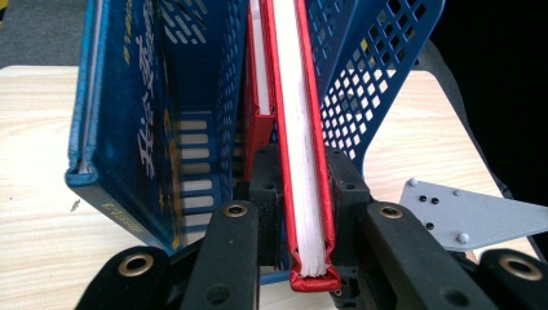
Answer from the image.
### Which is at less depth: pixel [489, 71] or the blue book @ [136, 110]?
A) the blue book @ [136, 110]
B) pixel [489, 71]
A) the blue book @ [136, 110]

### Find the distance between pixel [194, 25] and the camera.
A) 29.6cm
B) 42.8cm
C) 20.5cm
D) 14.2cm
A) 29.6cm

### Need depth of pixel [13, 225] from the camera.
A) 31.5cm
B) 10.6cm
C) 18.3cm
A) 31.5cm

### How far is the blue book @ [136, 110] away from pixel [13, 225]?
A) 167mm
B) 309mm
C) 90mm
B) 309mm

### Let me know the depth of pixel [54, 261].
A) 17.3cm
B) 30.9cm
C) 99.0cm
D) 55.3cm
B) 30.9cm

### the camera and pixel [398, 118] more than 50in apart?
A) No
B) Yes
A) No

